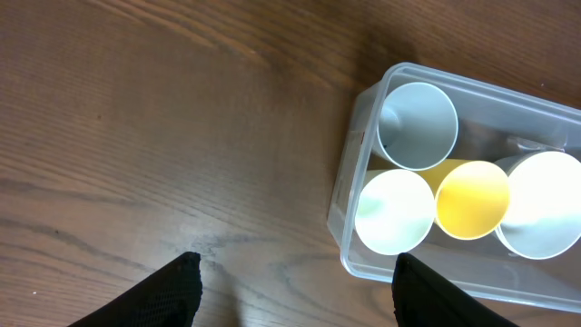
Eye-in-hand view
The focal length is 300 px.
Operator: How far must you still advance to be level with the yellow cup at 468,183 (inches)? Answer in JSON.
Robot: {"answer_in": 6.9}
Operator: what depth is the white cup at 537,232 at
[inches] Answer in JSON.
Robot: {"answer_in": 13.4}
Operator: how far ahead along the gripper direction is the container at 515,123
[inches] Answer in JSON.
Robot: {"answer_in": 9.6}
